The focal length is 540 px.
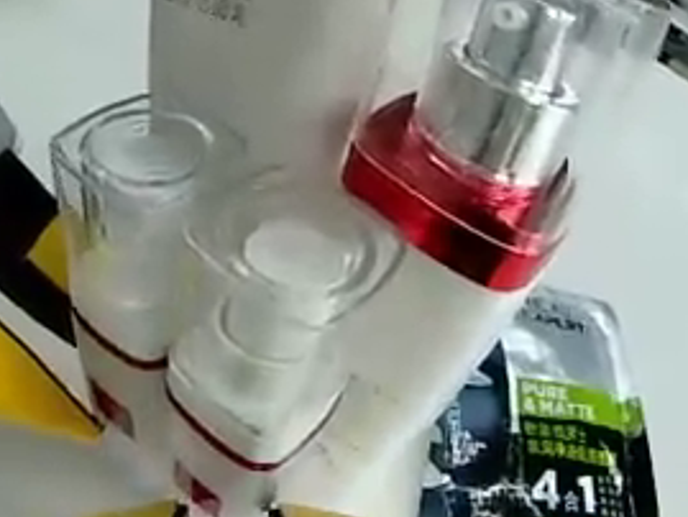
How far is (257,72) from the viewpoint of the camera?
9.1 centimetres

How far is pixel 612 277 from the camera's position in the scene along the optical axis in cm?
30.3

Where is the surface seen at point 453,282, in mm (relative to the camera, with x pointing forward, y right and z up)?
(82, 17, -4)

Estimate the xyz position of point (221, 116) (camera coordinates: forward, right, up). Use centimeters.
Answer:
(9.8, -2.3, 2.7)

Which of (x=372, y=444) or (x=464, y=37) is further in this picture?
(x=372, y=444)

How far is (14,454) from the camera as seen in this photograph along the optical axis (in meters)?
0.147

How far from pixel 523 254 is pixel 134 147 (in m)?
0.063

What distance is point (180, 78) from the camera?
0.100 meters

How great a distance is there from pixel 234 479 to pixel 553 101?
3.45 inches

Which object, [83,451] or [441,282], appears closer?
[441,282]

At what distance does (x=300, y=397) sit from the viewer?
89 millimetres

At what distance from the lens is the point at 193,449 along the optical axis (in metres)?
0.099

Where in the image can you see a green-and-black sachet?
(548,459)

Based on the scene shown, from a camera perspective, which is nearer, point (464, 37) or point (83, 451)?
point (464, 37)

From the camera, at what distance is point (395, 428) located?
110 mm

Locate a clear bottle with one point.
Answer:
[126, 254]

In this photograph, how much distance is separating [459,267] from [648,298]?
281 mm

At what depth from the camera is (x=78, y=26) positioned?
0.381m

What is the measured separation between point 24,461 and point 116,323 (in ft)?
0.328
